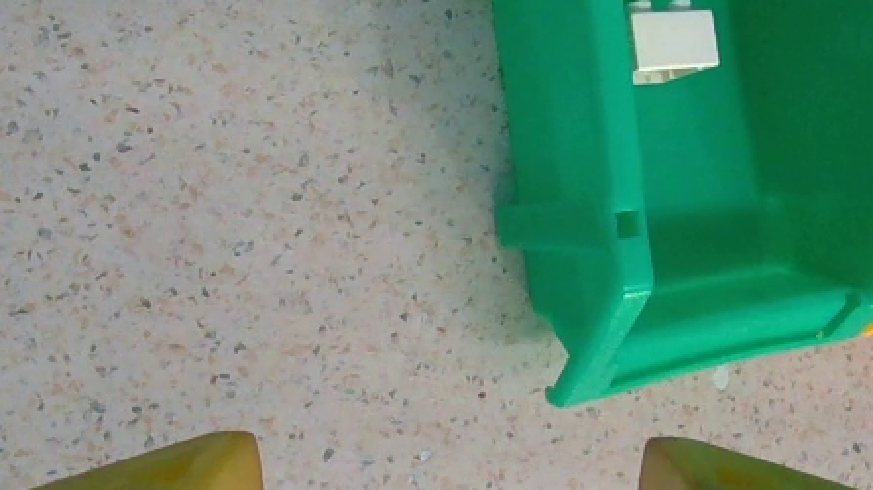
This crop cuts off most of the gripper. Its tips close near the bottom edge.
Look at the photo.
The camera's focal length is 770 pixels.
required lateral move for the green bin near x=567, y=119 - Right.
the green bin near x=567, y=119 along-axis offset from the fingertips - 14 cm.
